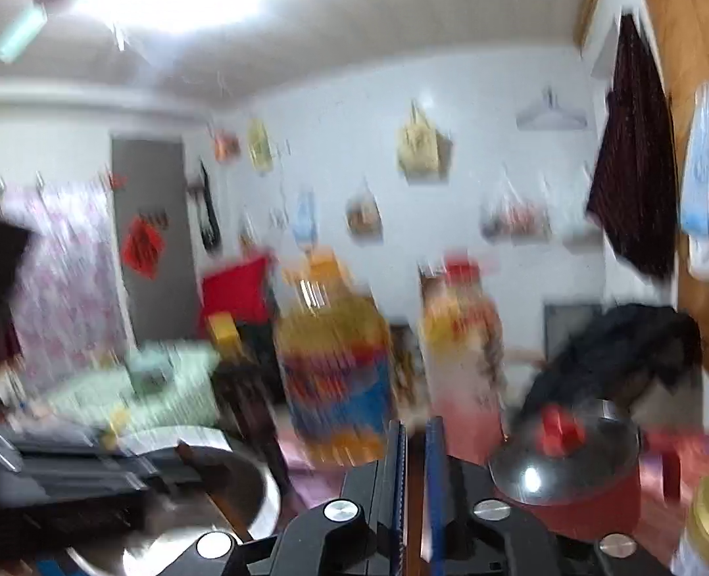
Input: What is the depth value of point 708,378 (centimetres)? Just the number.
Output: 66.1
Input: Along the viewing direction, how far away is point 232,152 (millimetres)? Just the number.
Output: 2977
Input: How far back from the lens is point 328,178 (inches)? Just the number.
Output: 106.4
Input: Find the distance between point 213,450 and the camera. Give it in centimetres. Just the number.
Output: 49.5
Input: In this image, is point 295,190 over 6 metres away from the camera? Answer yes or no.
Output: no
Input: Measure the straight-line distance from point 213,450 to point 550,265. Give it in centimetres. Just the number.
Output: 223.7
